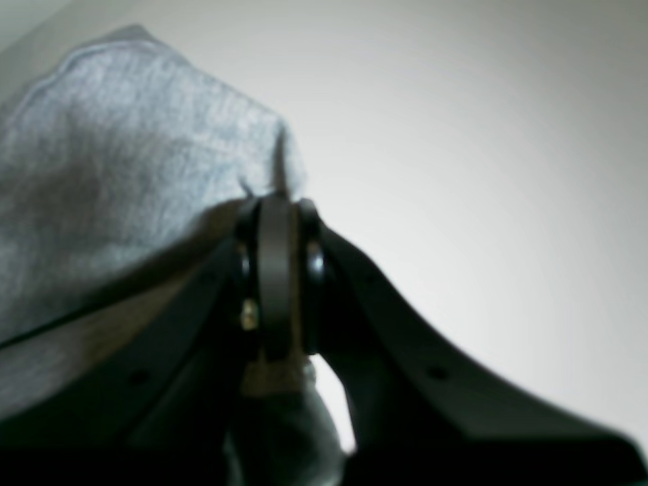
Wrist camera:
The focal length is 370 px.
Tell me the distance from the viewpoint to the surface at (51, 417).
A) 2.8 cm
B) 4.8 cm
B
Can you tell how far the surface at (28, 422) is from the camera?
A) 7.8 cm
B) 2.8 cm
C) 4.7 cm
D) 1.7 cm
C
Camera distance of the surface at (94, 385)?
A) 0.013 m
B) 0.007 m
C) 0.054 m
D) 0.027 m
C
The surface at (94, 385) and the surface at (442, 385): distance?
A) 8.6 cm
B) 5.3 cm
B
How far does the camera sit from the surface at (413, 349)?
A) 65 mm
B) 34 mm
A
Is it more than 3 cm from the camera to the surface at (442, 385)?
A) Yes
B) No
A
